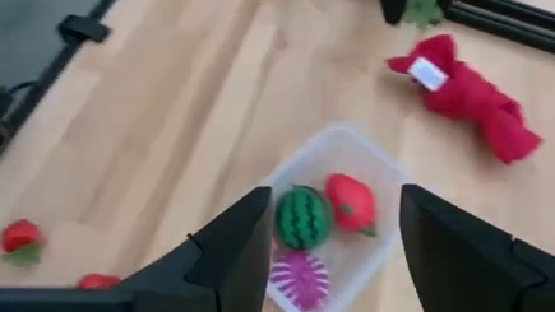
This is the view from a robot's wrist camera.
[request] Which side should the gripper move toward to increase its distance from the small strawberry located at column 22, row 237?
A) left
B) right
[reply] B)
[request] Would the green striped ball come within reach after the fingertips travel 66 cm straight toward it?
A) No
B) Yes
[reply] B)
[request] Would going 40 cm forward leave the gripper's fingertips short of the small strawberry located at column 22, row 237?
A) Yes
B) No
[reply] B)
